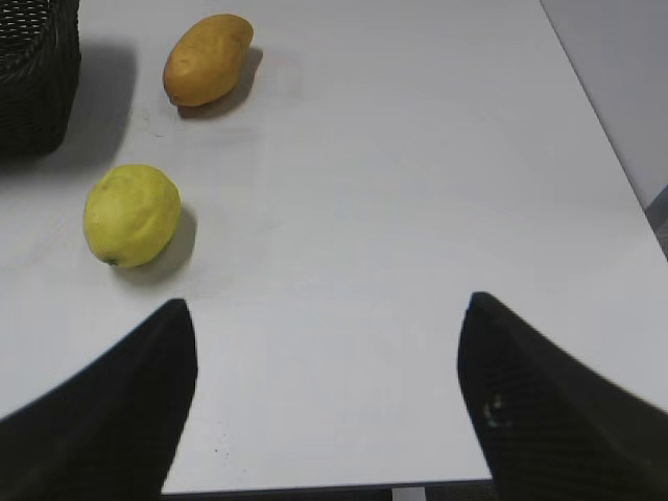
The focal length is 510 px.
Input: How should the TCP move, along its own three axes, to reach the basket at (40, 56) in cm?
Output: To land the fingertips on the basket, translate the gripper 19.8 cm left, 3.5 cm up and 28.6 cm forward.
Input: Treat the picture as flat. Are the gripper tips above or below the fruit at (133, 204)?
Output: The gripper tips appear below the fruit at (133, 204) in the picture.
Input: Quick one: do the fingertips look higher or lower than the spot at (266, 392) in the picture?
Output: The fingertips are higher in the picture.
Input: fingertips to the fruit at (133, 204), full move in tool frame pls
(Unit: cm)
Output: Measured from the fingertips in the gripper's own frame, the fruit at (133, 204) lies 12.6 cm left, 4.9 cm down and 21.7 cm forward.
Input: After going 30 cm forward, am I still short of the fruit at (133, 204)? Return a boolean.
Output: False
